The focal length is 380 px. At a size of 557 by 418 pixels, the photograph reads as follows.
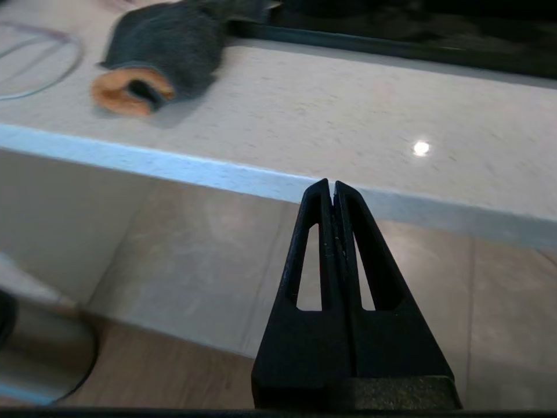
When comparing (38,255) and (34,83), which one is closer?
(34,83)

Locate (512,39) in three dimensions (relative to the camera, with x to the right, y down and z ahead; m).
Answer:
(0.222, -0.161, 0.345)

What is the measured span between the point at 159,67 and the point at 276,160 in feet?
0.391

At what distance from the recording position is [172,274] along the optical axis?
133.6cm

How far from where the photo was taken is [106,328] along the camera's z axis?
1179mm

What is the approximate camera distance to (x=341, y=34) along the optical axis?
0.358 m

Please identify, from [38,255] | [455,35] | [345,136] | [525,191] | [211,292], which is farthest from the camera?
[211,292]

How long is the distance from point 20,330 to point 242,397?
1.835ft

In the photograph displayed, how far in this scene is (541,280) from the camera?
112.2 centimetres

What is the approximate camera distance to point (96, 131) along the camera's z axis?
1.147ft

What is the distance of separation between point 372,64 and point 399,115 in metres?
0.070

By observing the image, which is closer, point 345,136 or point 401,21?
point 345,136

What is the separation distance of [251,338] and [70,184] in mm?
719

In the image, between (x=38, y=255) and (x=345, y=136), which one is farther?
(x=38, y=255)

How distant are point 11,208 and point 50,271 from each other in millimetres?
247

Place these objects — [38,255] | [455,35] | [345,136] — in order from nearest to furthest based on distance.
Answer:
[345,136] < [455,35] < [38,255]

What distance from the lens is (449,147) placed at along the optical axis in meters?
0.294

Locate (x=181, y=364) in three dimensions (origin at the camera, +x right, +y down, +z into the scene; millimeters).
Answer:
(-275, 444, 1090)

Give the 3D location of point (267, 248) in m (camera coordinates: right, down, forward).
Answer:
(-0.035, 0.140, 1.338)

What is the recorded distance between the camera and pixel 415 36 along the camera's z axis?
1.194 feet

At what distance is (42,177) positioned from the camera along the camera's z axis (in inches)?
41.16

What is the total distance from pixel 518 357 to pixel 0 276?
1640 mm

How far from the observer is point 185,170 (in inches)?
13.32
